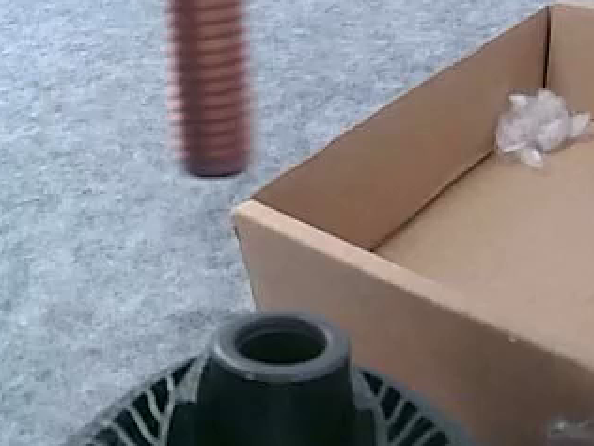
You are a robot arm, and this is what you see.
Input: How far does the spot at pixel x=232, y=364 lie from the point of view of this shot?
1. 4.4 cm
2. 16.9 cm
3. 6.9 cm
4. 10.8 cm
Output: 4
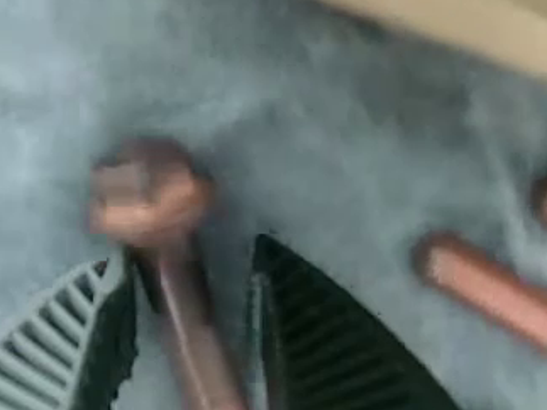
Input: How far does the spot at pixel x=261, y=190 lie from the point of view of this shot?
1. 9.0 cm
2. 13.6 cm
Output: 2
